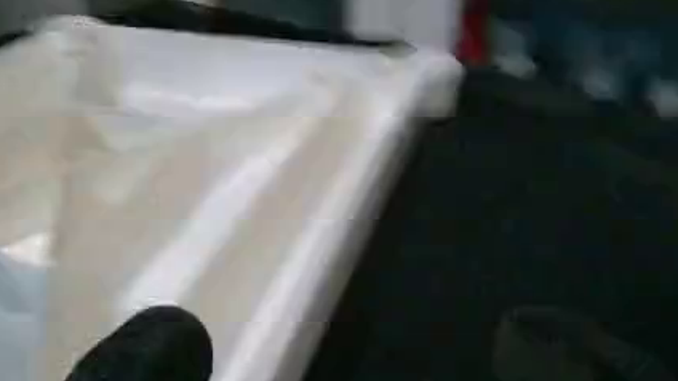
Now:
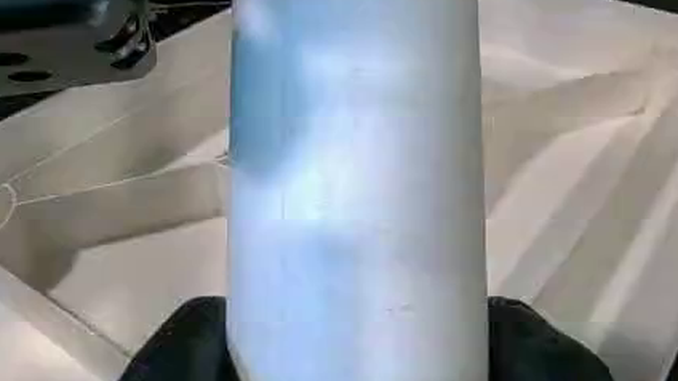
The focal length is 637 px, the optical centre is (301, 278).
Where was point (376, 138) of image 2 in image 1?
out of view
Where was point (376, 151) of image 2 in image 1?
out of view
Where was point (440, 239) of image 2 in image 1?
out of view
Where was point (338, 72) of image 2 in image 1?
out of view
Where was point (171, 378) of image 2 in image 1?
on the gripper
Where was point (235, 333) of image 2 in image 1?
out of view
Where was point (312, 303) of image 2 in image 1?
out of view
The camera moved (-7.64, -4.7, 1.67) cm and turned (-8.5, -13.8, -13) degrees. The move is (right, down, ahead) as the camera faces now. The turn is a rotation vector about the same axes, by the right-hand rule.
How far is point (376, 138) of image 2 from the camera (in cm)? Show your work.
In image 1: out of view, so can't triangulate
Depth ≈ 8.5 cm
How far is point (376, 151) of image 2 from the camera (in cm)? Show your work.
In image 1: out of view, so can't triangulate
Depth ≈ 8.4 cm
